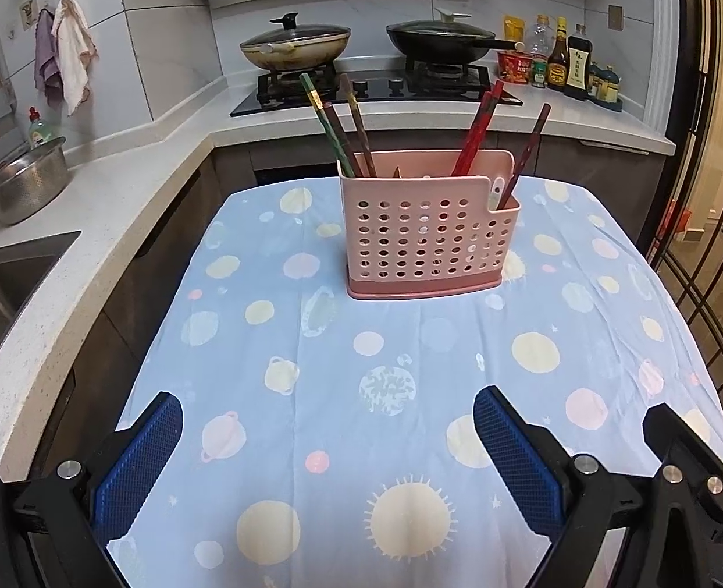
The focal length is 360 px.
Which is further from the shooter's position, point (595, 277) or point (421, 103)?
point (421, 103)

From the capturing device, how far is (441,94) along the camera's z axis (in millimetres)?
805

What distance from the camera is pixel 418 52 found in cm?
82.6

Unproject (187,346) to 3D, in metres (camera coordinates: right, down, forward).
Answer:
(-0.188, 0.058, 0.352)

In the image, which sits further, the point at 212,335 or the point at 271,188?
the point at 271,188

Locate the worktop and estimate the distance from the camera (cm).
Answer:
(615, 374), 30.7 cm

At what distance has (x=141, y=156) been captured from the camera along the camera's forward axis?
651 millimetres

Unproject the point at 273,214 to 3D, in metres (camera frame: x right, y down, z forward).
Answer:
(-0.133, -0.121, 0.526)

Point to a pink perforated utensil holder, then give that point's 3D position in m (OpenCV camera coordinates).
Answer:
[429,234], at (0.067, -0.057, 0.342)

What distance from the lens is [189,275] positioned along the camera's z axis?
0.437 m

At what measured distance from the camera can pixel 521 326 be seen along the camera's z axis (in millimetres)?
362

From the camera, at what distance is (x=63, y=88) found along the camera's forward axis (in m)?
0.499

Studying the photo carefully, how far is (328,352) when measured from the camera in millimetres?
346

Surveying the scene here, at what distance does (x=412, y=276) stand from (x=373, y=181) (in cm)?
12.1

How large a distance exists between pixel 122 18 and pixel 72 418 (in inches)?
31.71

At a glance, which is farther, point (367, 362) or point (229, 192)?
point (229, 192)

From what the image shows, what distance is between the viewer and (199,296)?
40.7 centimetres

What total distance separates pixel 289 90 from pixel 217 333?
0.793m

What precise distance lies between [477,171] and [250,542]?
41.2 centimetres
